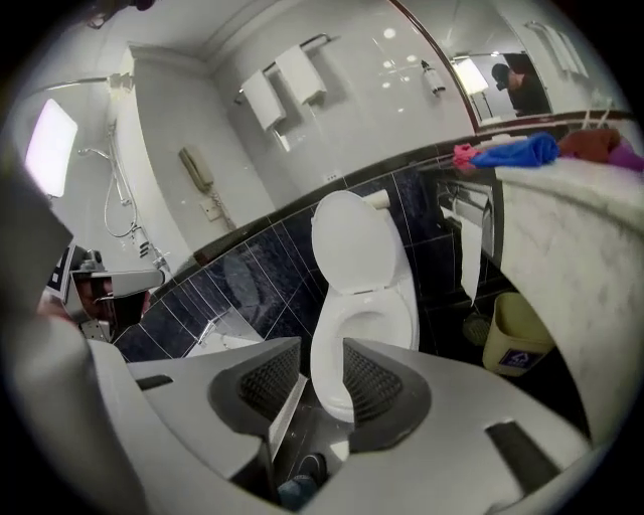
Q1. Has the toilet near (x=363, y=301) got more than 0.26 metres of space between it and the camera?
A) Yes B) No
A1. A) Yes

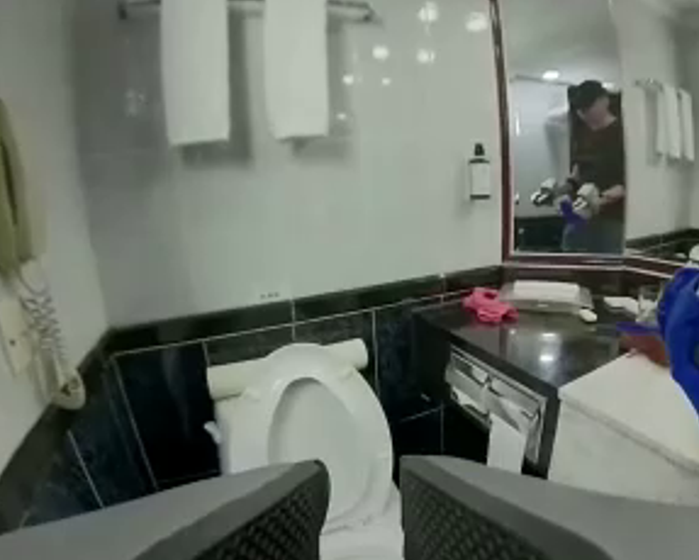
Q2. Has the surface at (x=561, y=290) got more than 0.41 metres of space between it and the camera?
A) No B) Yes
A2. B) Yes

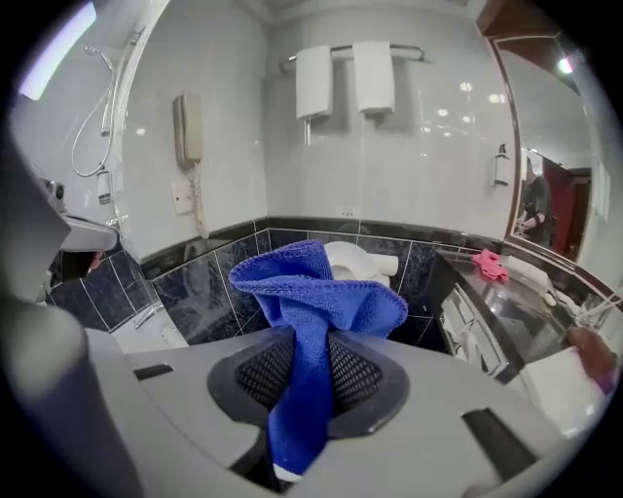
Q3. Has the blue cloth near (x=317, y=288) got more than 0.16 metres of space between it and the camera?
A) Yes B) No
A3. B) No

